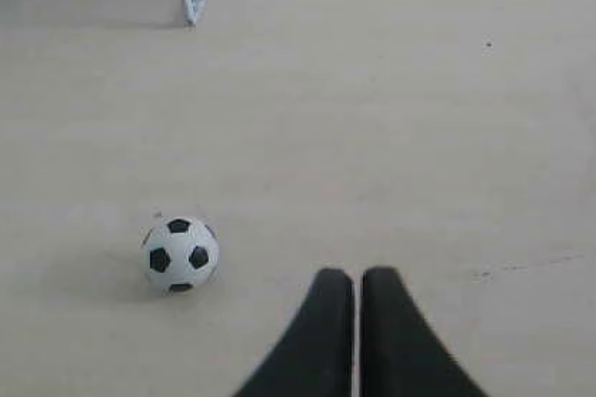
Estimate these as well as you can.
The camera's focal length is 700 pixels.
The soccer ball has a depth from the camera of 325 mm.
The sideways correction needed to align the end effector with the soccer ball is 83 mm left.
